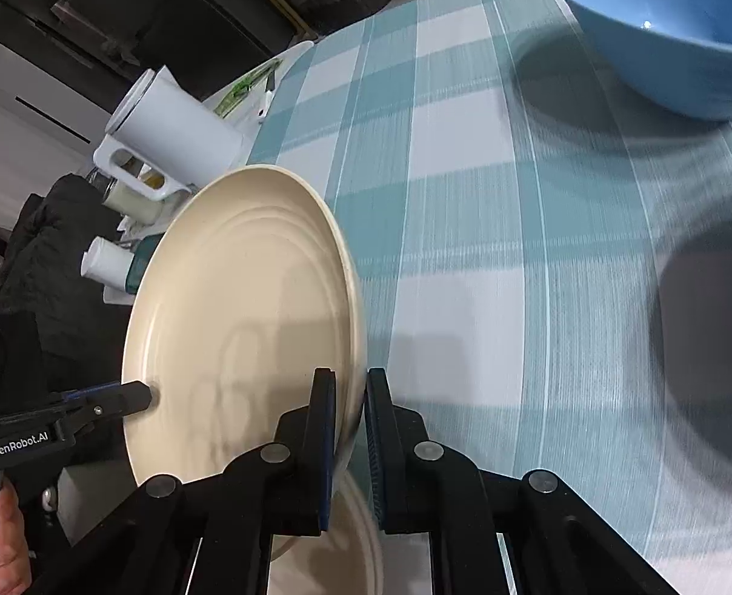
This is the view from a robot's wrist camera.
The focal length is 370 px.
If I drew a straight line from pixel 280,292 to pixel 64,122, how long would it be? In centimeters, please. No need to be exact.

309 centimeters

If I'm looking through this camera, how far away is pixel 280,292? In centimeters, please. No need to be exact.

18 centimeters

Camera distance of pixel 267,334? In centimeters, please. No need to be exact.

17 centimeters

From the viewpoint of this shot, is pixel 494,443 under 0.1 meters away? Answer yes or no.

no

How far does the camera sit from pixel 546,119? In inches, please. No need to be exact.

8 inches

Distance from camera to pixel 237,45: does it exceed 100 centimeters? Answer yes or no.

yes

